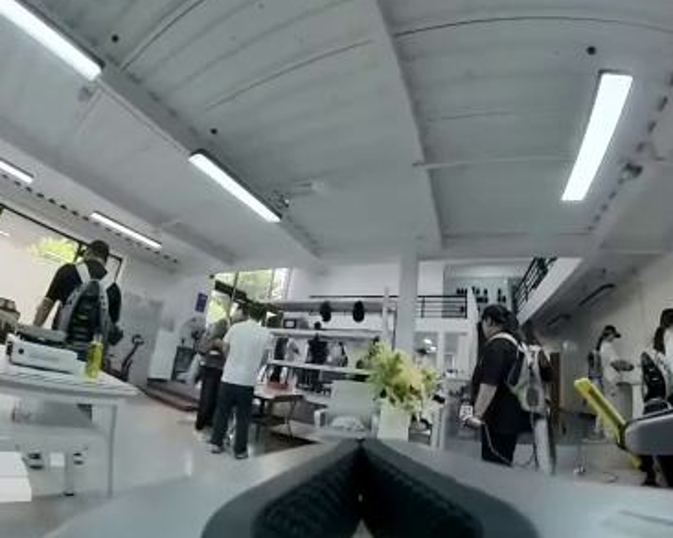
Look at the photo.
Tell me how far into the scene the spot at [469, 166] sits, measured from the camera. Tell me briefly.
The spot at [469, 166] lies at roughly 259.5 cm from the camera.
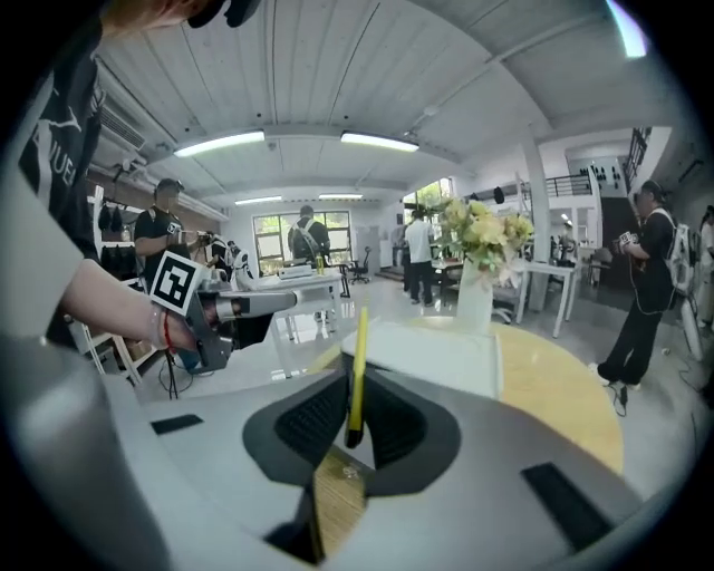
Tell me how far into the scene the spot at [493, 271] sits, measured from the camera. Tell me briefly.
The spot at [493, 271] lies at roughly 26.5 cm from the camera.
